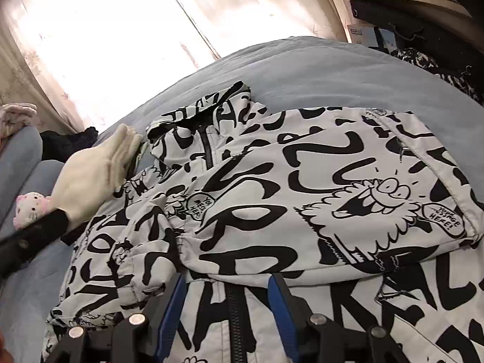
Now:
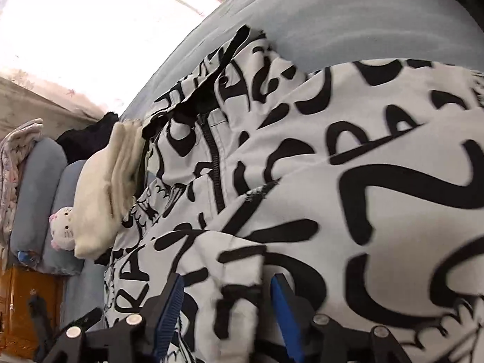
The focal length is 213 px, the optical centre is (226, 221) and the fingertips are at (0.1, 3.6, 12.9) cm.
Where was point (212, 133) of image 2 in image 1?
[208, 137]
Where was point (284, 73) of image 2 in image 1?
[259, 110]
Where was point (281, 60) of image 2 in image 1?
[259, 104]
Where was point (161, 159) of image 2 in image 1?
[164, 148]
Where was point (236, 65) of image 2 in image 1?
[230, 103]
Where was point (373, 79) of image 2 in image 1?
[307, 116]
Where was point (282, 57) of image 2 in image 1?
[260, 102]
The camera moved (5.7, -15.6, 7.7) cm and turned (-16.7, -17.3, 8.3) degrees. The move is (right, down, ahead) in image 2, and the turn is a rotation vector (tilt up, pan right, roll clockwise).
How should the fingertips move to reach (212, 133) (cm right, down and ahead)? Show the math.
In image 1: (208, 137)
Lens distortion: small
With the camera's turn undone = (208, 137) rotated by (16.7, 17.3, -8.3) degrees = (256, 51)
Parallax in y = 51 - 133 = -82 px
Pixels from centre = 51 - 221 = -170 px
Depth = (focal length × move down - pixels from centre × move ahead) / parallax = (213 × (-15.6) - (-170) × 7.7) / (-82) = (-3322.8 - (-1309)) / (-82) = -2013.8 / (-82) = 24.6 cm
Right of the camera ≈ -1.6 cm
Down from the camera ≈ -10.8 cm
From the fingertips = (right, down, depth) - fingertips = (-1.6, -10.8, 24.6) - (0.1, 3.6, 12.9) = (-1.7, -14.4, 11.7) cm
If I closed now, would that point be between the fingertips? no
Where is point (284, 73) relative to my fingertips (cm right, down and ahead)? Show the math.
In image 1: (259, 110)
Lens distortion: large, but it mostly cancels out here
With the camera's turn undone = (259, 110) rotated by (16.7, 17.3, -8.3) degrees = (320, -16)
Parallax in y = -16 - 73 = -89 px
Pixels from centre = -16 - 221 = -237 px
Depth = (focal length × move down - pixels from centre × move ahead) / parallax = (213 × (-15.6) - (-237) × 7.7) / (-89) = (-3322.8 - (-1824.9)) / (-89) = -1497.9 / (-89) = 16.8 cm
Right of the camera ≈ 5.8 cm
Down from the camera ≈ -14.7 cm
From the fingertips = (right, down, depth) - fingertips = (5.8, -14.7, 16.8) - (0.1, 3.6, 12.9) = (5.7, -18.3, 3.9) cm
If I closed now, would that point be between the fingertips? no
